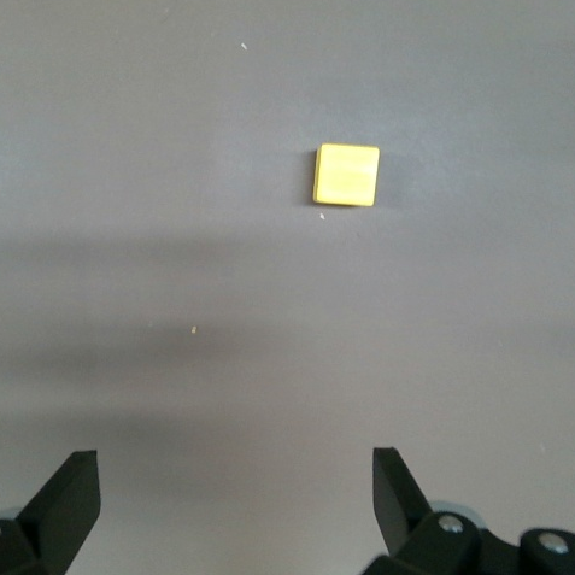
Move the end effector until it points at the small bright yellow cube at <345, 168> — how far in each direction, sideways and vertical, in centimeters?
Right 7.9 cm, up 13.3 cm.
What advance is still needed to bring the fingertips level with the small bright yellow cube at <345, 168>, in centimeters?
Approximately 24.5 cm.
